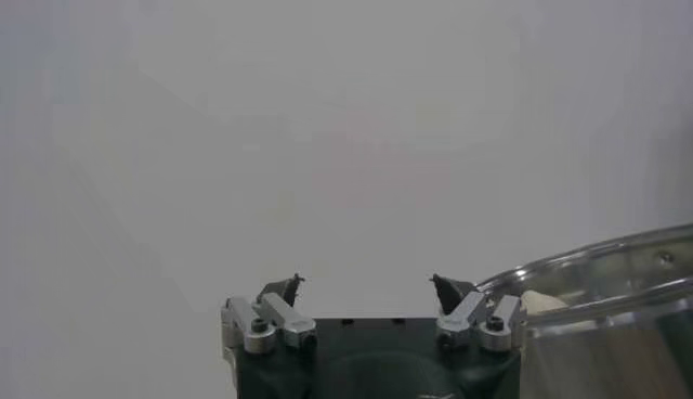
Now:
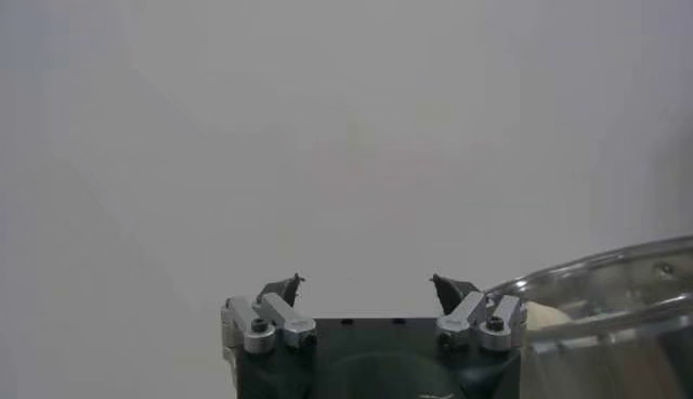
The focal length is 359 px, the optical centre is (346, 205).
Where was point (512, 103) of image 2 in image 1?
[513, 93]
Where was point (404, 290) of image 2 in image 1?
[404, 279]
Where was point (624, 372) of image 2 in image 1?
[622, 355]
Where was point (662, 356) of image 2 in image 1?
[660, 338]
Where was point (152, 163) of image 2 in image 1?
[151, 152]
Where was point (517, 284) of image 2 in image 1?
[516, 273]
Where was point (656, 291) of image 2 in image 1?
[656, 279]
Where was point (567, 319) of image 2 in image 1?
[566, 305]
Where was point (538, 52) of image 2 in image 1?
[540, 41]
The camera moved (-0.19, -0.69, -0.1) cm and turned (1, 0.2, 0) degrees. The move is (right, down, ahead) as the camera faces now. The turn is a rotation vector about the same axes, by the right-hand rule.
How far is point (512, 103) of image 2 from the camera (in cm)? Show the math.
In image 1: (513, 93)
Lens distortion: small
With the camera's turn undone = (513, 93) rotated by (-1, -0.2, 0) degrees = (511, 100)
Disparity in y = 100 - 103 = -3 px, too small to triangulate
Estimated depth ~ 79.2 cm
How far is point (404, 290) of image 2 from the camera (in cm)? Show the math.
In image 1: (404, 279)
Lens distortion: small
With the camera's turn undone = (404, 279) rotated by (-1, -0.2, 0) degrees = (403, 286)
Disparity in y = 286 - 290 = -4 px, too small to triangulate
Estimated depth ~ 65.1 cm
